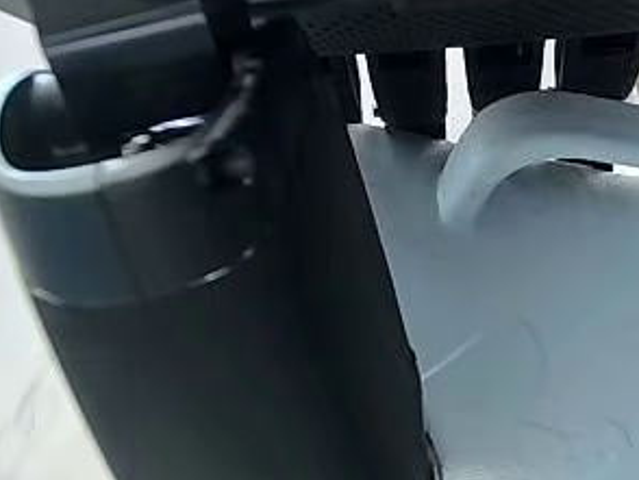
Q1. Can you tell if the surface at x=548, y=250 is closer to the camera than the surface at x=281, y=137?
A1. no

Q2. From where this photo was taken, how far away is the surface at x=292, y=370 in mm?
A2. 69 millimetres

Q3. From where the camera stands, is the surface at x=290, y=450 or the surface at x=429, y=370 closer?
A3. the surface at x=290, y=450

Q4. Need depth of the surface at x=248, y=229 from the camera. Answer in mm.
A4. 63 millimetres

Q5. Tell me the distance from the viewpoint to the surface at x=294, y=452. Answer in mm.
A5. 73 millimetres

